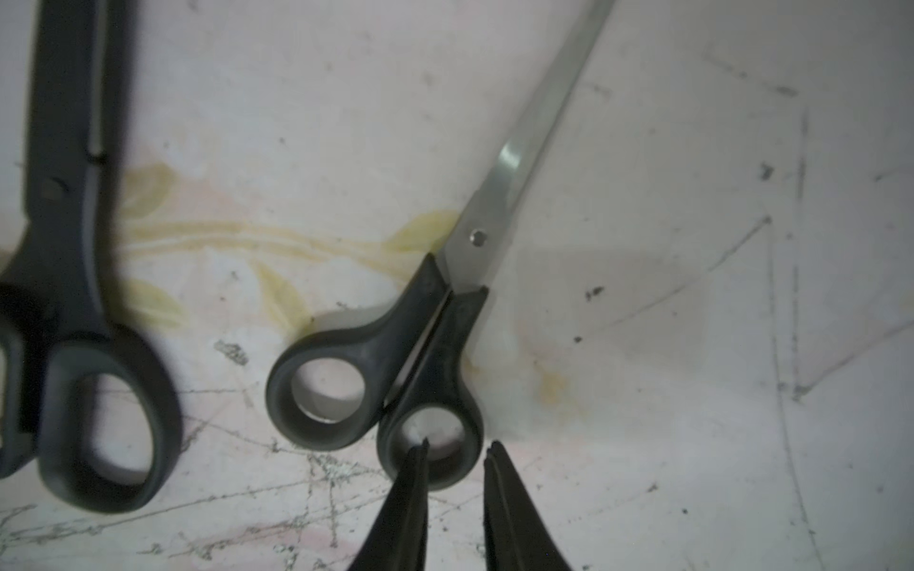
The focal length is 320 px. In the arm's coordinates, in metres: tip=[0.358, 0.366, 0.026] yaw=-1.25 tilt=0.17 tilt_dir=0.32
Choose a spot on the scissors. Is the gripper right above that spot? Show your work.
Scissors: pixel (439, 304)
Spot straight below the gripper: (454, 449)
Error right in the picture ≈ -0.004 m
Error up in the picture ≈ 0.046 m
Picture right, in the arm's axes = (cos(yaw), sin(yaw)) = (cos(-1.25), sin(-1.25)) = (0.315, -0.949)
Picture up, in the arm's axes = (-sin(yaw), cos(yaw)) = (0.949, 0.315)
Move = error right · picture right + error up · picture up = -0.004 · (0.315, -0.949) + 0.046 · (0.949, 0.315) = (0.042, 0.018) m
Target = tip + move = (0.358, 0.366) + (0.042, 0.018) = (0.400, 0.384) m
Distance to move = √(0.042² + 0.018²) = 0.046 m
Lined up (within 0.02 m)? 0.046 ≥ 0.02, so no
